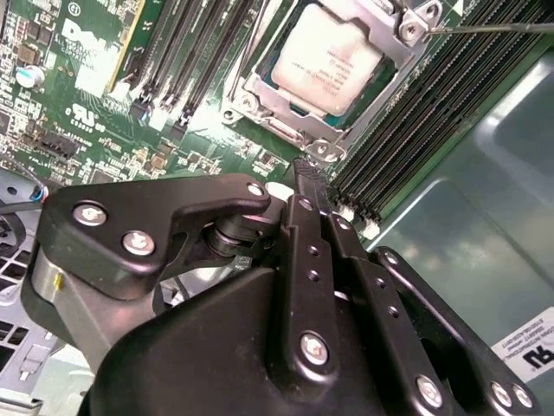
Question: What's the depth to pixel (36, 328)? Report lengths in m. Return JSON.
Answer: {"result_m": 0.20}

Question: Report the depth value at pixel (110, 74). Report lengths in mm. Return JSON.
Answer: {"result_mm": 169}

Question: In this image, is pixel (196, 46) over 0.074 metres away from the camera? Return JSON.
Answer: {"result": true}

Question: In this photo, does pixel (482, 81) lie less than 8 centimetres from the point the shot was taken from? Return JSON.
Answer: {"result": false}

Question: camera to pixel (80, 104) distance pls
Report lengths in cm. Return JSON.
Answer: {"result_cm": 18}

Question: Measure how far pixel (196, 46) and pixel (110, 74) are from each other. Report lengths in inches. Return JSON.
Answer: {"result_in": 2}

